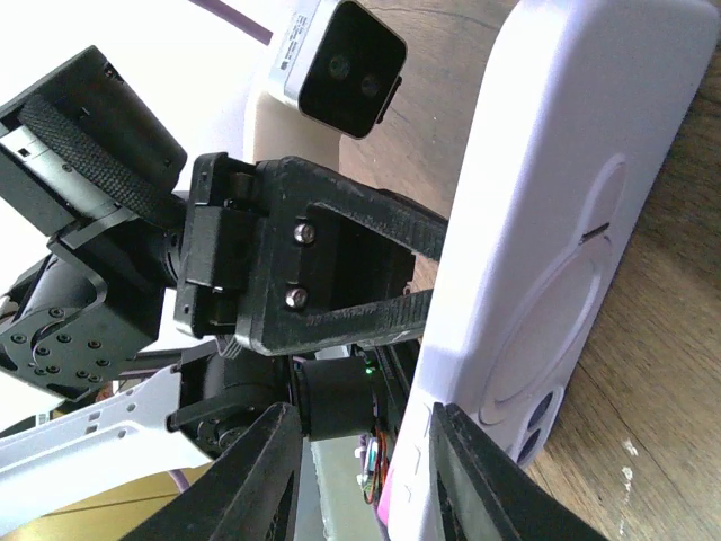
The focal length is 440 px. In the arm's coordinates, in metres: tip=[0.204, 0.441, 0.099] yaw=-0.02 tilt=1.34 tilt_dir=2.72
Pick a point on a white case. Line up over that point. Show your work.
White case: pixel (592, 81)
Where the gripper would land: (674, 398)
Error right in the image: about 0.021 m (measured parallel to the ground, though from here the point appears left of the landing spot)
Error up in the image: about 0.070 m
Image right, in the arm's axes = (cos(yaw), sin(yaw)) = (cos(-0.02), sin(-0.02)) = (1.000, -0.020)
Image up, in the arm's axes = (-sin(yaw), cos(yaw)) = (0.020, 1.000)
Move = error right * image right + error up * image up = 0.021 * (1.000, -0.020) + 0.070 * (0.020, 1.000) = (0.022, 0.070) m
Target = tip + move = (0.204, 0.441) + (0.022, 0.070) = (0.226, 0.511) m
Length of the move = sqrt(0.022^2 + 0.070^2) = 0.073 m
Lined up already (within 0.02 m)? 0.073 >= 0.02, so no
